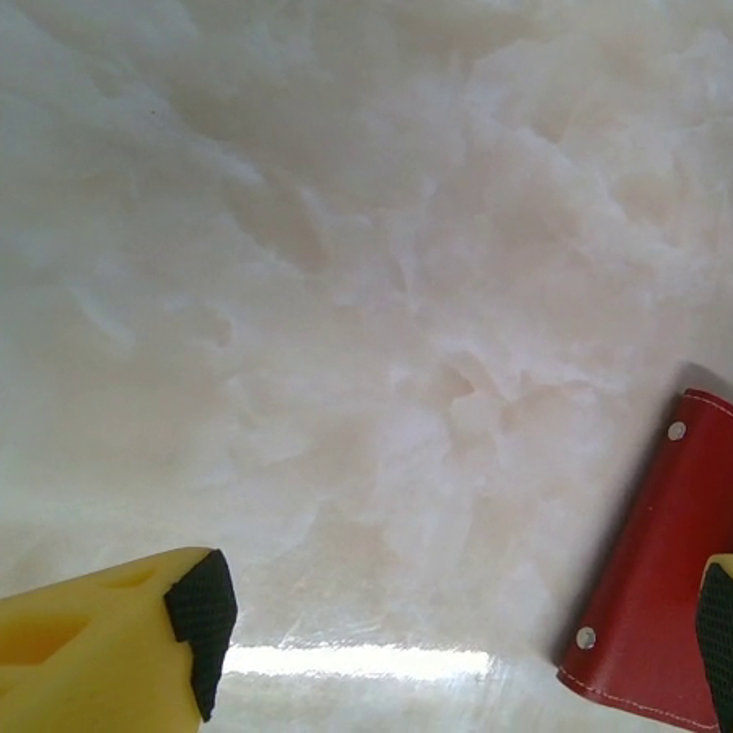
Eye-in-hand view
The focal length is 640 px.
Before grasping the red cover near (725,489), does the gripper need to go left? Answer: No.
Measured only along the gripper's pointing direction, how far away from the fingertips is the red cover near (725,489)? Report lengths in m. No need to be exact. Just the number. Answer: 0.10
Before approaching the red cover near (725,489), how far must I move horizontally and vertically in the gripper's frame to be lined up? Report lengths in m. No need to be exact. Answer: right by 0.09; down by 0.06
